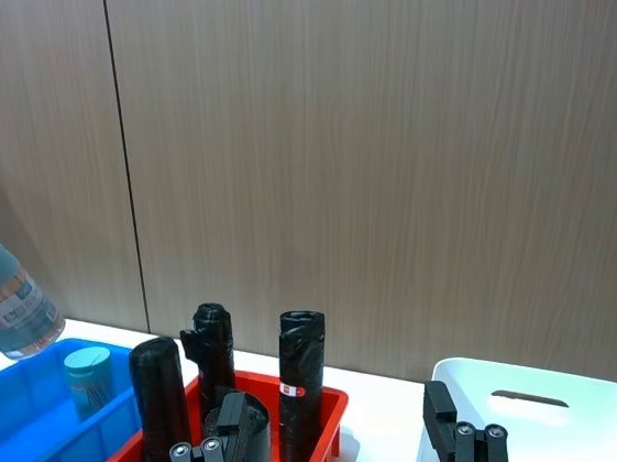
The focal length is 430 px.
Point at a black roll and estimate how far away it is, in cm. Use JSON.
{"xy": [155, 367], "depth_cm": 36.0}
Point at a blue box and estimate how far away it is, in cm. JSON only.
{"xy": [23, 402], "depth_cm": 51.7}
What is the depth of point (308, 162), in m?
0.575
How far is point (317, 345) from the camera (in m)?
0.432
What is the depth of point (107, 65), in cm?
61.9
